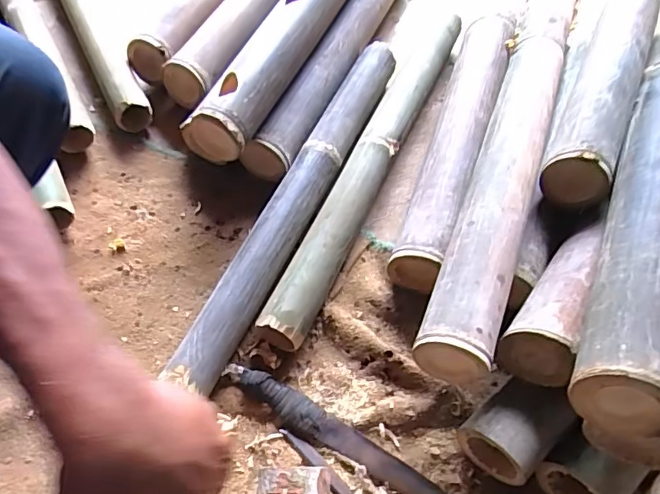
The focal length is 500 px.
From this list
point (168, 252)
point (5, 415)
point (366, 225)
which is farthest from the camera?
point (366, 225)

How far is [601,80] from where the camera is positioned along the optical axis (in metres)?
0.708

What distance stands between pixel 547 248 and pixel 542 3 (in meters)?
0.478

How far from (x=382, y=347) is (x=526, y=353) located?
0.153 metres

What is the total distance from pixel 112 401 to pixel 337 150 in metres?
0.557

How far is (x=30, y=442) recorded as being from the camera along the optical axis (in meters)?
0.508

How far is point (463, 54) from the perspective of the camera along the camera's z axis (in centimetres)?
86.0

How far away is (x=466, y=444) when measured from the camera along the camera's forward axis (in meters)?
0.565

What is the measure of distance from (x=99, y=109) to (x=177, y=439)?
678mm

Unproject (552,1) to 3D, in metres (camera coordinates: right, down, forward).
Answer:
(0.353, -0.394, 0.921)

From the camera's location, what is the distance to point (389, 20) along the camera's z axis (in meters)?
0.960

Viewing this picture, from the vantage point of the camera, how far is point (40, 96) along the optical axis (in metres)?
0.379

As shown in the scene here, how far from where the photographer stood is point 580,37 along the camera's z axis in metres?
0.883

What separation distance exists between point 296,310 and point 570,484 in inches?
13.40

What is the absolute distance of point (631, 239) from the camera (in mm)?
517

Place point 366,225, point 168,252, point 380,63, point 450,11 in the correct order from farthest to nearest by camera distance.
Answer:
point 450,11, point 380,63, point 366,225, point 168,252

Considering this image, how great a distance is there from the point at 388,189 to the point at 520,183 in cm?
19.2

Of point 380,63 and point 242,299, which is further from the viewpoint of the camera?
point 380,63

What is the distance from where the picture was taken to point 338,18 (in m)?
0.821

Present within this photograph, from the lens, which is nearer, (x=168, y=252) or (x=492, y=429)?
(x=492, y=429)

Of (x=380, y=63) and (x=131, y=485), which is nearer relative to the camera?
(x=131, y=485)

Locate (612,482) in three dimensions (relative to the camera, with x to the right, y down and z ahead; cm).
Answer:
(26.9, 22.9, 50.5)

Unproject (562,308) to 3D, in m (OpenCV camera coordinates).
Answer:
(0.230, 0.065, 0.540)
